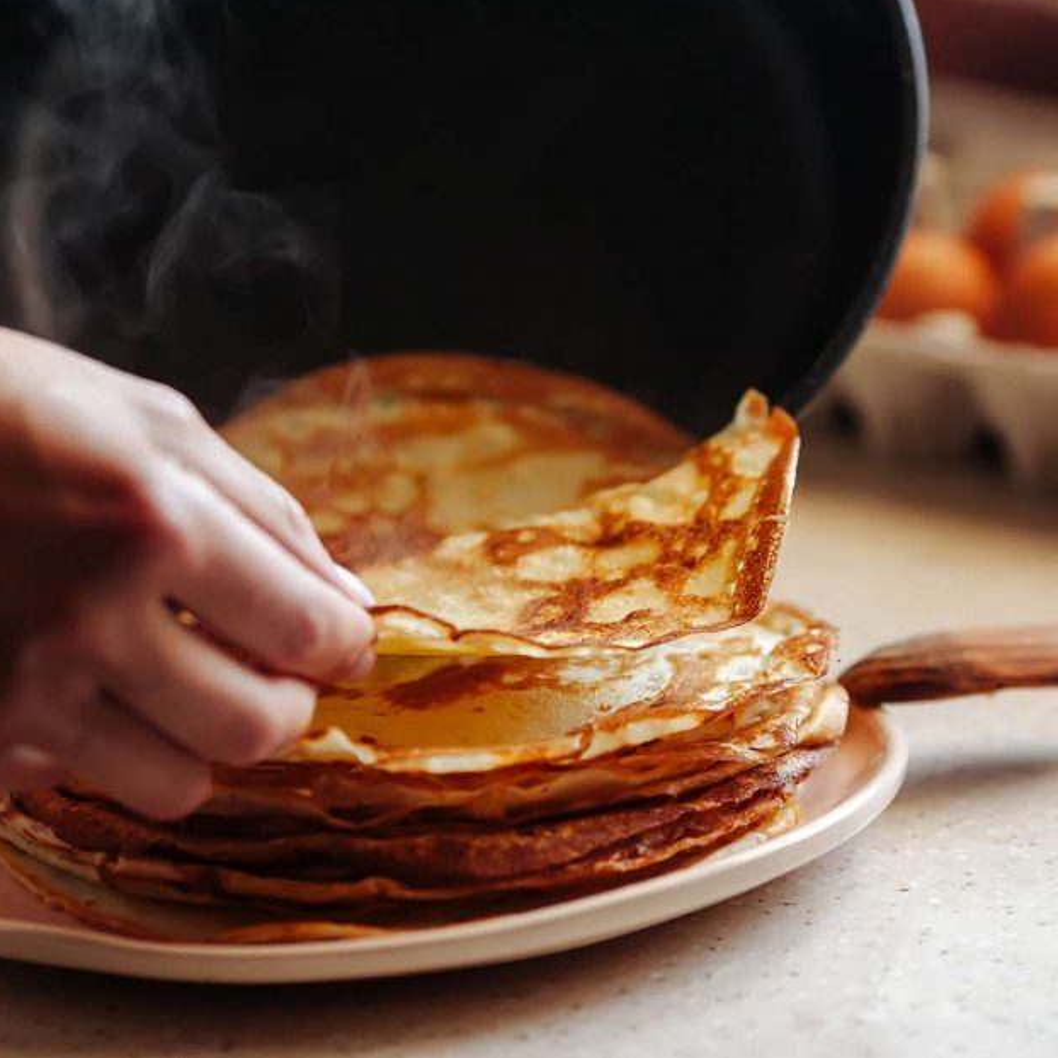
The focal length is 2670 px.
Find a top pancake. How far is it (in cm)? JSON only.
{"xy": [526, 504], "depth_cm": 74.6}
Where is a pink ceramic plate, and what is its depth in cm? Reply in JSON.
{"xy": [4, 922], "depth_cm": 57.0}
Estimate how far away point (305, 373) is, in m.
0.777
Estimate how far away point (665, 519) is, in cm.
68.1
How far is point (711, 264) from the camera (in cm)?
76.8
